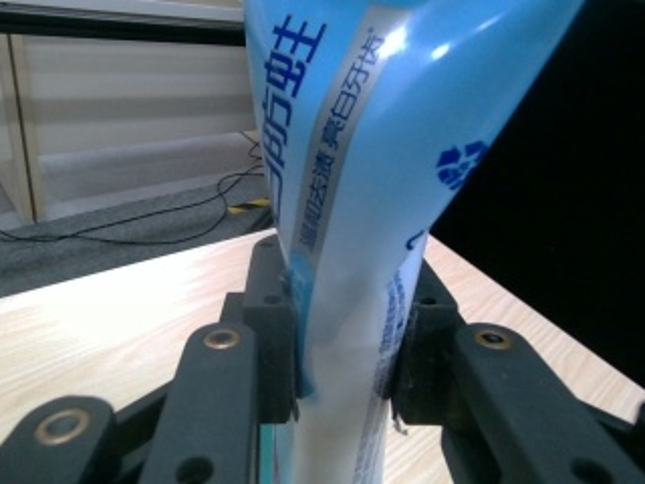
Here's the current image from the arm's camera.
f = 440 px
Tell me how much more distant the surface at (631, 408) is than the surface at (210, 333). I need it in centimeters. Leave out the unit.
41
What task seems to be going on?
Gripping a toothpaste tube
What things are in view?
A blue and white toothpaste tube, black gripper jaws, a light wooden table, a grey floor and dark cables.
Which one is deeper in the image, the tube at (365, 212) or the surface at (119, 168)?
surface at (119, 168)
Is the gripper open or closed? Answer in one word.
Closed
